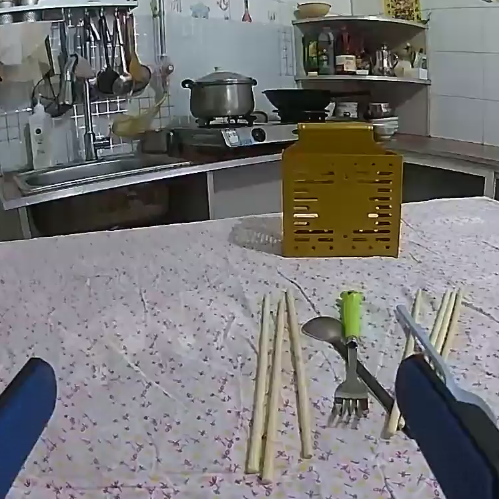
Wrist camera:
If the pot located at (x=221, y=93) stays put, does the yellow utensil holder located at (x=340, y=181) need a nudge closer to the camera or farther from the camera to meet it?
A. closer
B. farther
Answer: B. farther
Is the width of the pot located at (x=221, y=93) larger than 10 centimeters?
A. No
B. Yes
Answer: B. Yes
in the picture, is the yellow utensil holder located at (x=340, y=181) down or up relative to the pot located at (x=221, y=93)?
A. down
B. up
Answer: A. down
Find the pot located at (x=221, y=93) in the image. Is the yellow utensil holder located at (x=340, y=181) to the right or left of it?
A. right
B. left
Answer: A. right
